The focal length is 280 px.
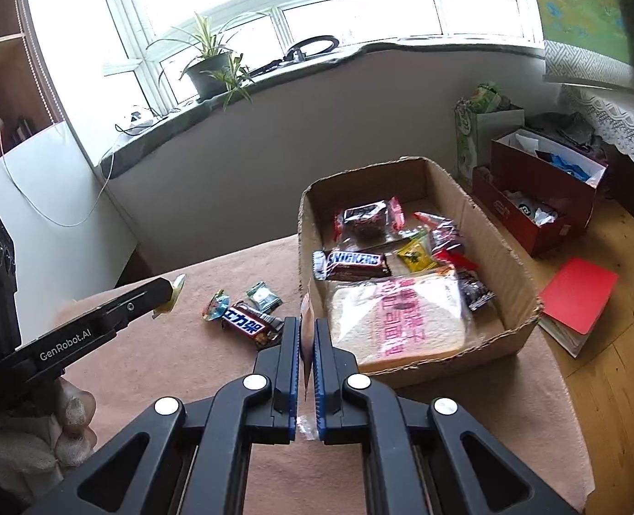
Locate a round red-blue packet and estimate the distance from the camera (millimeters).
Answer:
(215,309), 300 millimeters

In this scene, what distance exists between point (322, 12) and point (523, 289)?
1511 mm

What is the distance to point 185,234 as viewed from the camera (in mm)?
855

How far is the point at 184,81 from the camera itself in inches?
46.19

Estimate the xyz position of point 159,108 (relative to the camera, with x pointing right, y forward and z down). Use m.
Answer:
(-0.824, 1.176, -0.791)

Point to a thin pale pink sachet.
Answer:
(305,314)

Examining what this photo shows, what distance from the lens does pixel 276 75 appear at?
23.44 inches

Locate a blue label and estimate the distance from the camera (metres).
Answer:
(250,323), 0.273 metres

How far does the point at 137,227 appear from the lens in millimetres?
818

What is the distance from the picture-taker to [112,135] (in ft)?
2.446

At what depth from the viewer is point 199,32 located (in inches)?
21.14

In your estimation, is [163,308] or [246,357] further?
[246,357]

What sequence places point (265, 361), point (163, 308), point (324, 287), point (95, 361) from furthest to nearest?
point (95, 361) > point (324, 287) > point (163, 308) > point (265, 361)

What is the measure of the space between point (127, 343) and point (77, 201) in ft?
1.911

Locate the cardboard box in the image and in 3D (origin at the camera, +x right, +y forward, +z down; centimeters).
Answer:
[515, 263], at (15.6, 18.1, 0.5)

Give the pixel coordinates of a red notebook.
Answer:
[580,295]

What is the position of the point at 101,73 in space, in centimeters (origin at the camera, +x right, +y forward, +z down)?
(-82.2, 67.2, -72.0)

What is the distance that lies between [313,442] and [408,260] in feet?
0.654

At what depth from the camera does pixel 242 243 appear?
901 mm

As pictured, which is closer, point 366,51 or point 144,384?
point 144,384

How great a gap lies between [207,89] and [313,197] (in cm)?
55.4

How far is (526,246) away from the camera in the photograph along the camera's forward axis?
1.744ft

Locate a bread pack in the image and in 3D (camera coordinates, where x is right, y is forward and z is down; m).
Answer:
(396, 323), at (0.059, 0.198, 0.048)
